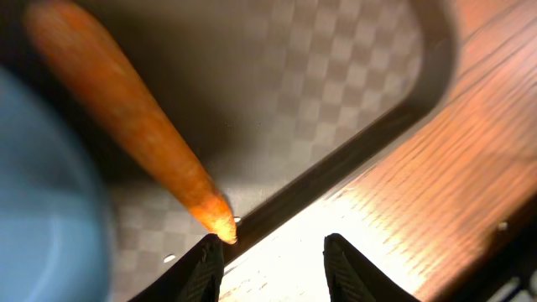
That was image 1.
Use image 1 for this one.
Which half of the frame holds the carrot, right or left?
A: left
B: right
A

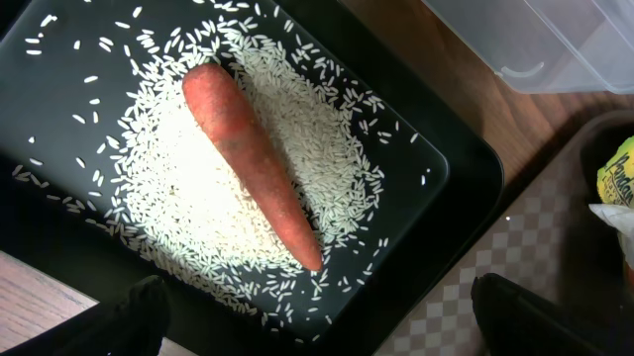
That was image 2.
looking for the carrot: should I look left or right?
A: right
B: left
B

